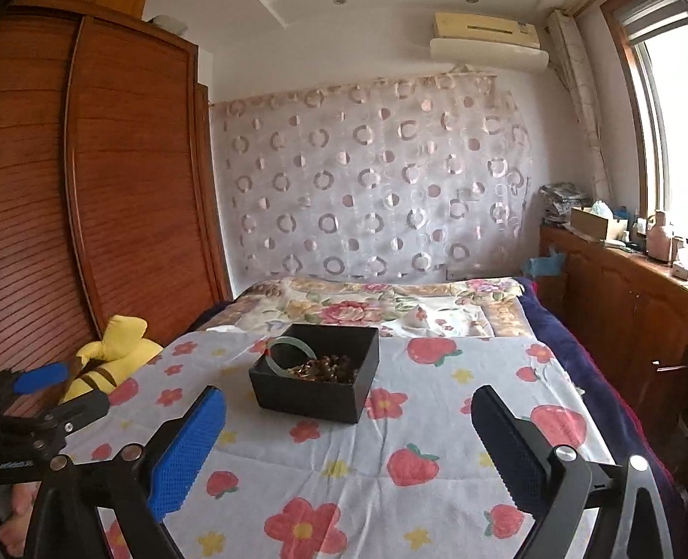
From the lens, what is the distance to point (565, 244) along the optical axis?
5.082 feet

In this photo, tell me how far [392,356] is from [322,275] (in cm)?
194.3

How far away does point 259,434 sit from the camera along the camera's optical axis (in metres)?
0.296

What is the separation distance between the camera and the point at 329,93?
1.919 m

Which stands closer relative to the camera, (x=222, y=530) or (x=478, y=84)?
(x=222, y=530)

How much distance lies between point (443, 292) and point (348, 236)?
3.387 ft

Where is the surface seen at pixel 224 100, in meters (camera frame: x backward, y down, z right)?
(-2.053, -1.512, -0.989)

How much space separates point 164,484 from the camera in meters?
0.057

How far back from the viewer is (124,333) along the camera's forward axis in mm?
631

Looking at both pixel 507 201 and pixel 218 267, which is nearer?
pixel 218 267

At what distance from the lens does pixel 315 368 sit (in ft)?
1.199

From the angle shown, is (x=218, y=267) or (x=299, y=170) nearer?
(x=218, y=267)

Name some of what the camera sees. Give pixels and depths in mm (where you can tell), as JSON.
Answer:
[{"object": "bangle", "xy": [292, 355]}, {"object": "beads", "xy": [333, 369], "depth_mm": 360}]

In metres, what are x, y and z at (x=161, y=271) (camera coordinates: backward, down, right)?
(-1.062, -0.047, -0.738)

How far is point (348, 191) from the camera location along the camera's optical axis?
2120mm

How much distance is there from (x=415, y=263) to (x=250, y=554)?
2154 millimetres

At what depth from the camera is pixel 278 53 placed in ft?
6.161

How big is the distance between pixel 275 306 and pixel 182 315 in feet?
1.398
